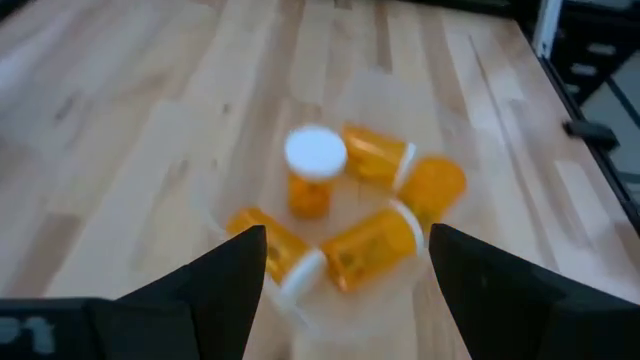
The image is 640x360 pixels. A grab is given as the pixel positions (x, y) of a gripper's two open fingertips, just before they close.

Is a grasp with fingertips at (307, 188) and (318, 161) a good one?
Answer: No

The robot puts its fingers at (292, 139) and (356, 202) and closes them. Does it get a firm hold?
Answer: Yes

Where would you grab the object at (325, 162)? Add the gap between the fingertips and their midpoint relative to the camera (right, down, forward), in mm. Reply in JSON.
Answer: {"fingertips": [[270, 168], [354, 180]], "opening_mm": 68, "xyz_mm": [-8, -7, 262]}

